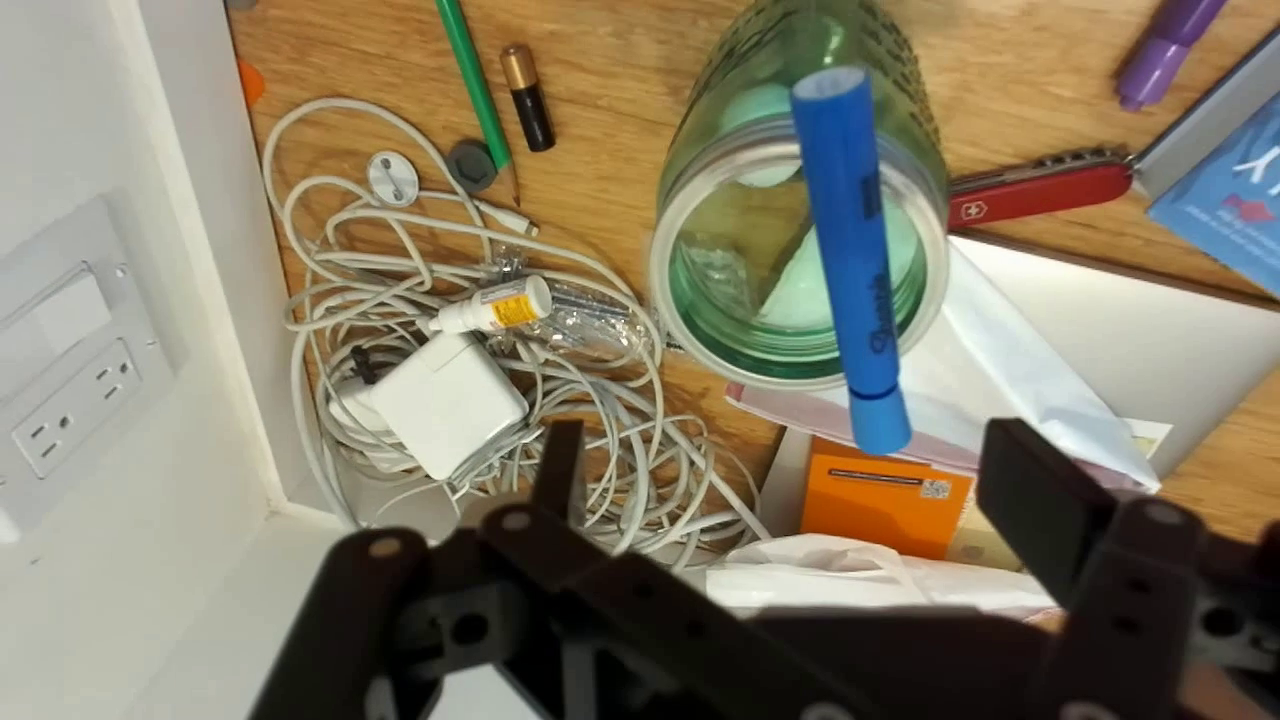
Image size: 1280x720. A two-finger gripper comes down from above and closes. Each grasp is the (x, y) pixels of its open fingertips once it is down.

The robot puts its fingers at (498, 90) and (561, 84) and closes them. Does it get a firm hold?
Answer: Yes

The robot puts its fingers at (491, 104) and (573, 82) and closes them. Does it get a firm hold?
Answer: Yes

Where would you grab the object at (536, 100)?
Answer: [[500, 104], [565, 87]]

